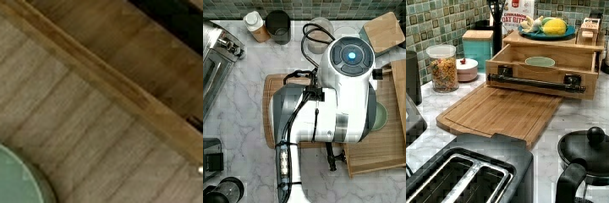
Distance of the black handle at (172,7) from the lens? Reply in plain English.
Answer: I'd say 37.3 centimeters.
Work out whether point (25,92) or point (187,7) is the more distant one. Reply in plain English.
Answer: Point (25,92), it's more distant.
depth check: point (108,133) vs point (112,73), which is farther
Reply in plain English.
Answer: The farther one is point (108,133).
Let me know the depth of point (65,191). Reply in plain English.
Answer: Roughly 42.2 centimeters.
How far are the black handle at (172,7) and point (77,187) from each other? Reply in plain English.
Answer: Around 13.3 centimeters, point to point.
I'd like the distance from the camera to point (154,83). Reply in plain English.
Answer: 43.9 centimeters.
If I'm looking through this camera, how far away is point (77,187)? Reply in plain English.
Answer: 42.1 centimeters from the camera.
